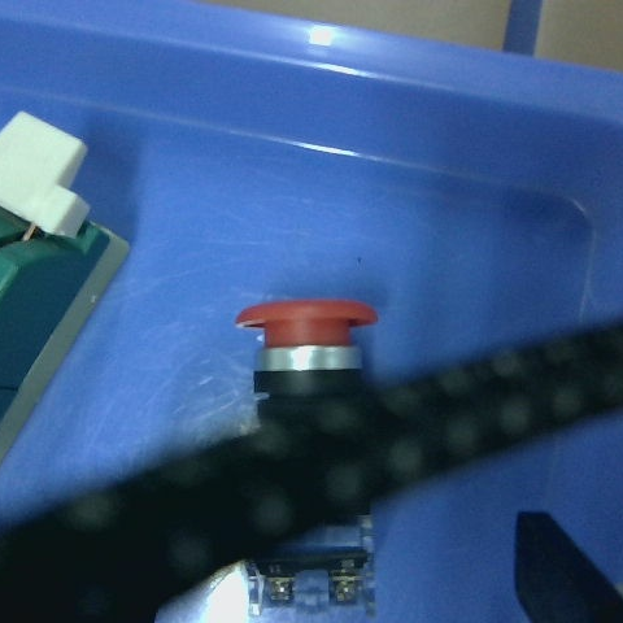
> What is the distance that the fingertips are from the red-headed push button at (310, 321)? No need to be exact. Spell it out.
Six centimetres
